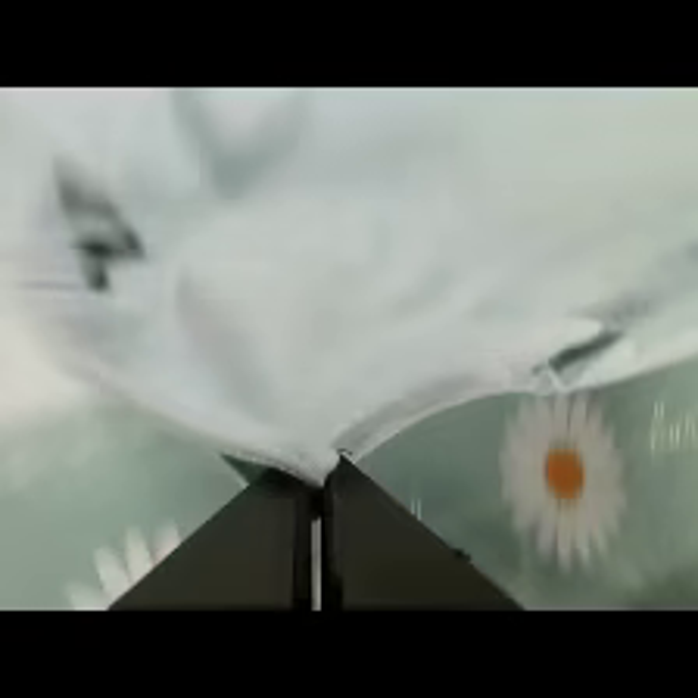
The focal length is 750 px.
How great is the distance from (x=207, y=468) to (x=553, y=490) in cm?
25.9

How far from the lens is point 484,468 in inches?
20.64

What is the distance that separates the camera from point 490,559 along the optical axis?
516mm

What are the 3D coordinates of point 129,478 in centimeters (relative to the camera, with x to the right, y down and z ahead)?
(-11.2, 6.7, 42.6)

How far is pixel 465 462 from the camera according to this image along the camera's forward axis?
519mm

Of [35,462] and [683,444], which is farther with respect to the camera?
[683,444]

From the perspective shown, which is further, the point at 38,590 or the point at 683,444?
the point at 683,444

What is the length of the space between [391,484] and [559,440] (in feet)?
0.483

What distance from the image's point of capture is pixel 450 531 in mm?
506

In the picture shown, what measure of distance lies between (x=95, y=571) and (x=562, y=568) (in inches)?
12.78

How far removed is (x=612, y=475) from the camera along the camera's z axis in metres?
0.573

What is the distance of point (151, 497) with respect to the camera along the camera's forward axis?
1.412 feet

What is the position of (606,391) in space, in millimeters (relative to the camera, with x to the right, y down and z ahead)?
(219, 23, 583)

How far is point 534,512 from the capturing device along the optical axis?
0.537 m

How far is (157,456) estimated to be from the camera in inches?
17.06

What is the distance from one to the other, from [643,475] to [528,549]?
0.422ft

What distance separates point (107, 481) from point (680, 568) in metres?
0.443

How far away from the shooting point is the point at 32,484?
1.330 ft

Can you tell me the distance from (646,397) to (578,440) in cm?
8.2

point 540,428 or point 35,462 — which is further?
point 540,428

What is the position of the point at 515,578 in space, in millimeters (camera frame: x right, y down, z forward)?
(133, 151, 521)
